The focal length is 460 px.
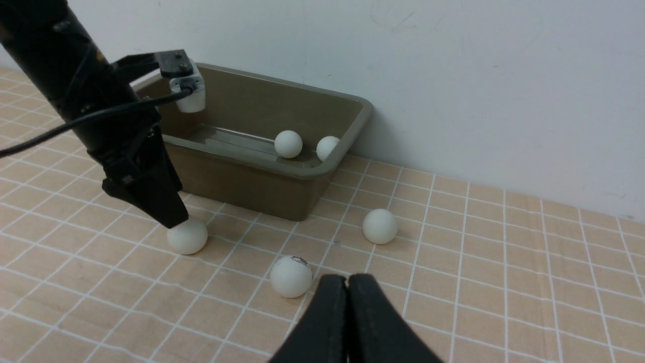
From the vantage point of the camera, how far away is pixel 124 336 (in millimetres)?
397

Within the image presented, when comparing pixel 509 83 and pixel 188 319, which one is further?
pixel 509 83

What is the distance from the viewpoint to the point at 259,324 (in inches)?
16.45

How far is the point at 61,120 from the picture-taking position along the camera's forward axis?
2.312 ft

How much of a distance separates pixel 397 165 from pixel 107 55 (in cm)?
50.9

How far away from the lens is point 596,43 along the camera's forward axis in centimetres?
51.4

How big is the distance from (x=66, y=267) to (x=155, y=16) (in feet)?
1.340

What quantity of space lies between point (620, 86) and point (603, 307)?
25.3cm

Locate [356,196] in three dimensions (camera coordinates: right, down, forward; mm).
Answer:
(31, 9, 605)

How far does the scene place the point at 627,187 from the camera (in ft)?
1.939

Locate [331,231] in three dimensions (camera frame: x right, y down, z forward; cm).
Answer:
(-0.1, 5.0, 53.9)

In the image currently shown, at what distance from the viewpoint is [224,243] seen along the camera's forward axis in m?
0.505

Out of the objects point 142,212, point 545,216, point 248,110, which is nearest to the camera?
point 142,212

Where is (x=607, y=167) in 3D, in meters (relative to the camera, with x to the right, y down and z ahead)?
(0.351, -0.028, 0.586)

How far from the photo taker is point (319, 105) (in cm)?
65.2

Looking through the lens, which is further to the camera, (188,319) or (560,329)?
(560,329)

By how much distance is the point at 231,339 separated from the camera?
1.321 feet

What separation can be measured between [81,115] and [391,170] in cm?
42.2

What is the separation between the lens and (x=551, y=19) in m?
0.517

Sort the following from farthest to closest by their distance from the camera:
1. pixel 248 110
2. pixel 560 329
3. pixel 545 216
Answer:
pixel 248 110 → pixel 545 216 → pixel 560 329

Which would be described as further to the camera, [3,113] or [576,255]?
[3,113]

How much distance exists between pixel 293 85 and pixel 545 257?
397 mm

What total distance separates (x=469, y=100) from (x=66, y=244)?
1.654 feet
